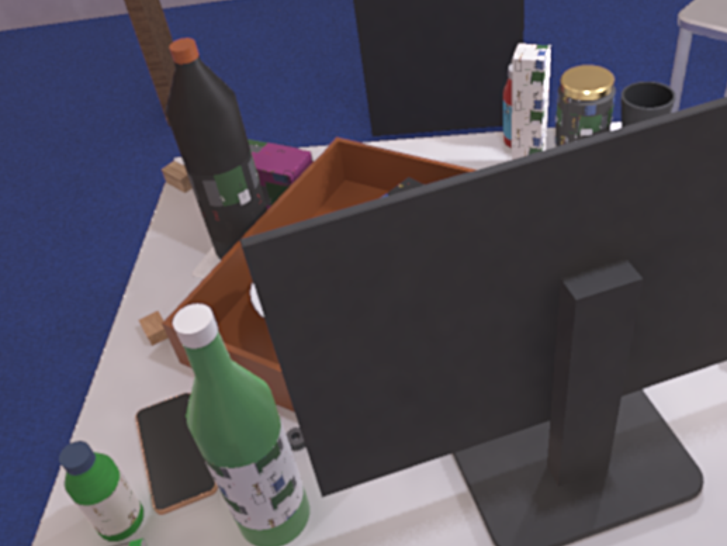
Roughly how far is point (513,528) from point (554,203) in the actual scene? No need to be exact.
14 in.
Tell me if the bottle at (241,436) is farther away than the box at (529,99). True or false?
False.
which of point (385,117) and point (513,528) does the camera see from farther away
Point (385,117).
What's the depth to point (619,62)? No need to be exact.
99 in.
Estimate depth: point (554,203). No need to be exact.
21 in.
What's the camera depth reading for point (363,451)? No need to be exact.
27 in.
Not the pixel distance, the real one: how far is point (385,117) from the bottle at (241,436)? No need to be exact.
71 in.
